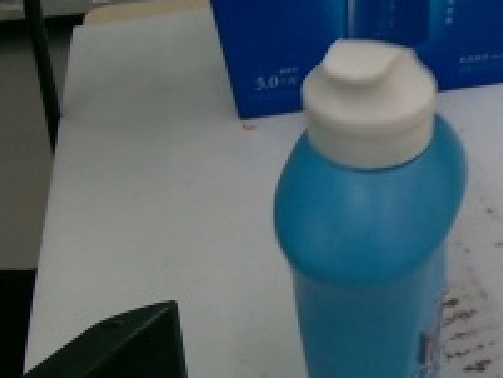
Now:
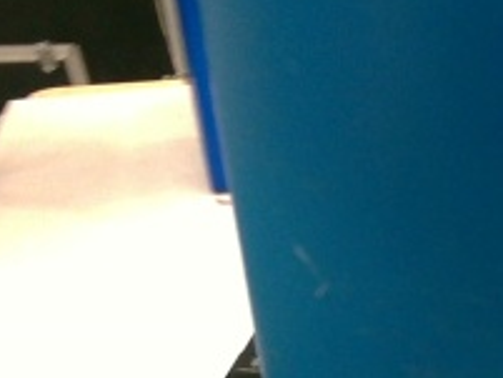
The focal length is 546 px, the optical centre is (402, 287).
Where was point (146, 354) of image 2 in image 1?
[198, 245]
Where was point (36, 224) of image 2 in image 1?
[113, 146]
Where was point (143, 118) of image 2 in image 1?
[182, 45]
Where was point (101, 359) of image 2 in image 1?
[170, 248]
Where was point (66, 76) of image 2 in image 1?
out of view
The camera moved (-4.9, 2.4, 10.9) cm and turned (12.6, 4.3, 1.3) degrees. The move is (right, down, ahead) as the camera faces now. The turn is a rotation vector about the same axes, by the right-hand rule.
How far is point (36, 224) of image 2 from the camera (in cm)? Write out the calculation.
Match in image 1: (113, 146)
Lens distortion: small
With the camera's turn undone = (113, 146) rotated by (-12.6, -4.3, -1.3) degrees = (66, 273)
Shift in y = 273 - 224 = 49 px
Pixels from centre = 273 - 287 = -14 px
Depth = (focal length · move down - pixels from centre · move ahead) / shift = (546 · 2.4 - (-14) · 10.9) / 49 = (1310.4 - (-152.6)) / 49 = 1463 / 49 = 29.9 cm
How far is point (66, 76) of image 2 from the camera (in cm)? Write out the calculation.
Match in image 1: out of view, so can't triangulate
Estimated depth ≈ 168.9 cm
